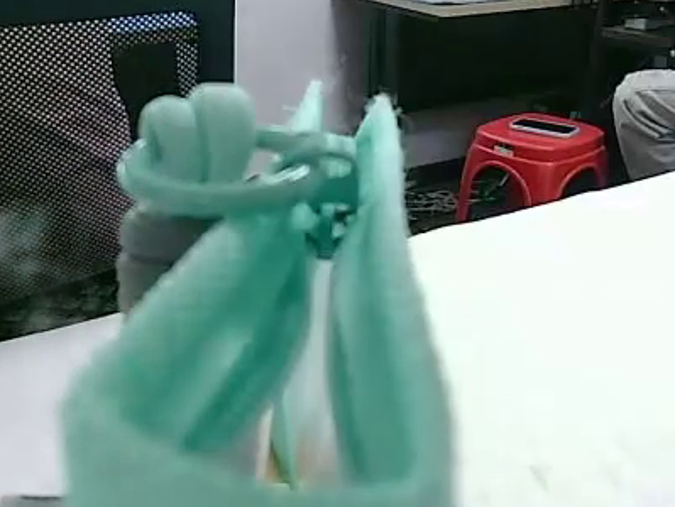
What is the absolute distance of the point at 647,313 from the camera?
16.51 inches

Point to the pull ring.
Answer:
(212,196)

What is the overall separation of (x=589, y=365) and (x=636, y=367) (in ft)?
0.071

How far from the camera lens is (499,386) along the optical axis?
37.8 centimetres

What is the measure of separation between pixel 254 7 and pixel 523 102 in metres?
0.922

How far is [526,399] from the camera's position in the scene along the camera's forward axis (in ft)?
1.204

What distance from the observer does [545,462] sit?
328 mm

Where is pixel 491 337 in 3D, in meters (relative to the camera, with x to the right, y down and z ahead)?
(0.083, 0.045, 0.415)

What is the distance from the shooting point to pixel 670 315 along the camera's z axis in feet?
1.368

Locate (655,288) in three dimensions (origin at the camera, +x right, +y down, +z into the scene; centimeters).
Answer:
(18.1, 2.0, 44.2)

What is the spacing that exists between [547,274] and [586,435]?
145mm

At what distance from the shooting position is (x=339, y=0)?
2404 millimetres

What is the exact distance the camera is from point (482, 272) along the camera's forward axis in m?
0.476

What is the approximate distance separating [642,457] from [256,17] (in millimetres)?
2166

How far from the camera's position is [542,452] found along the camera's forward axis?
33.5cm
